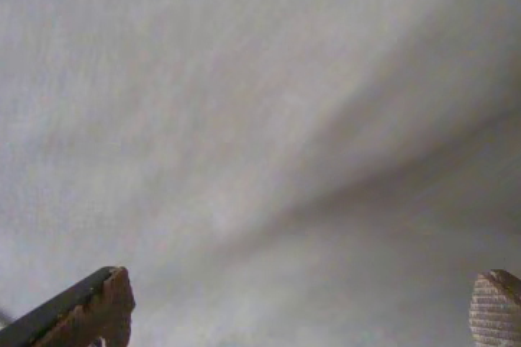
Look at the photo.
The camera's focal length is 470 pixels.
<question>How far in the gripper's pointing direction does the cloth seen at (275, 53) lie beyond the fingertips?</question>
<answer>87 mm.</answer>
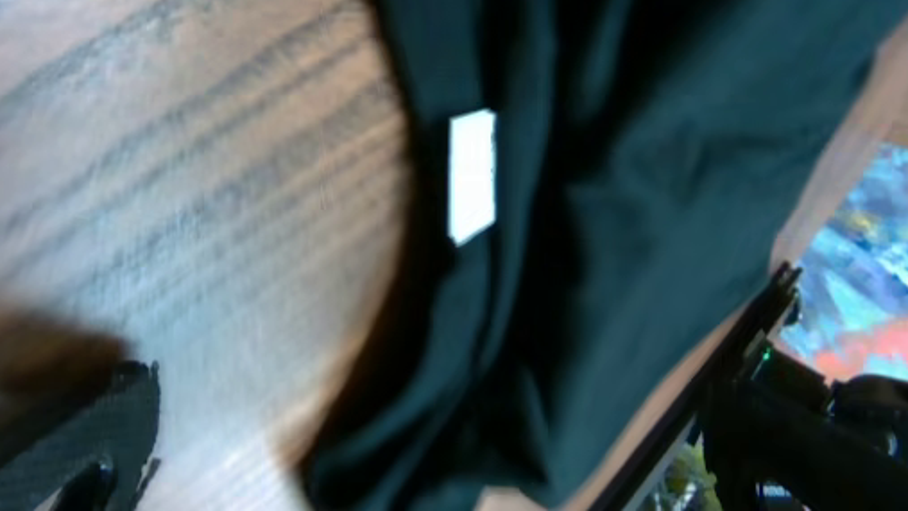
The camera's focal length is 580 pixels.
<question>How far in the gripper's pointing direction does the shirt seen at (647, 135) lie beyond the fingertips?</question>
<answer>51 mm.</answer>
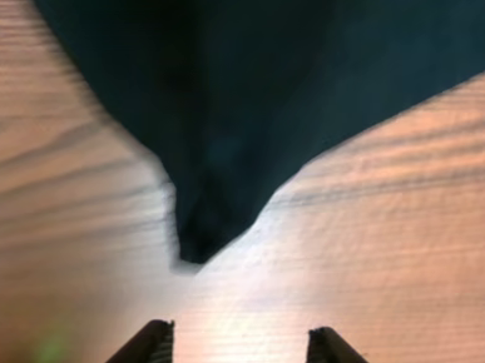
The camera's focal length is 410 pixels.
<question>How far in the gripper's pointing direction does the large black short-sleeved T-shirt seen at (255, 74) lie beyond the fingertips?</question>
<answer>94 mm.</answer>
